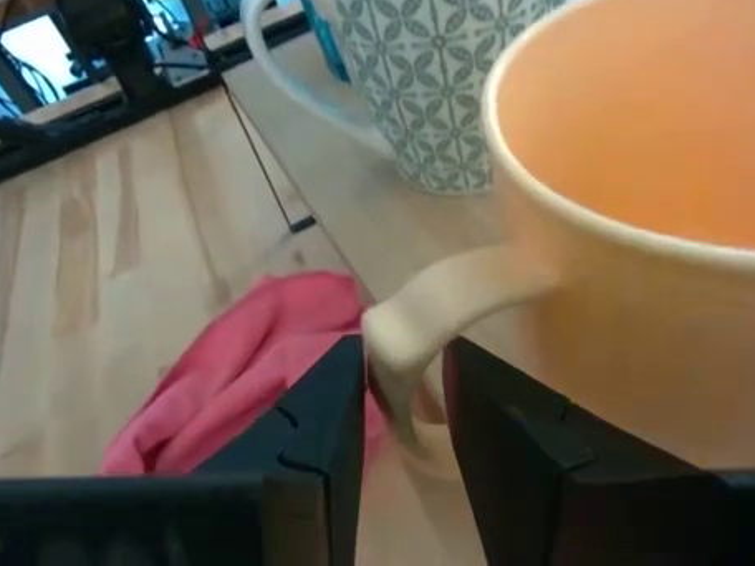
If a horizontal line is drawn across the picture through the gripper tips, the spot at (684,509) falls below it.
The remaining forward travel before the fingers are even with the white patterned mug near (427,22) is 78 mm.
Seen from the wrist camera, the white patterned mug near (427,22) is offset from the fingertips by 7 mm right.
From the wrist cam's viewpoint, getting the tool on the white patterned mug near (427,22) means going up.
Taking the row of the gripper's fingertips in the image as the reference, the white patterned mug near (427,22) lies above it.
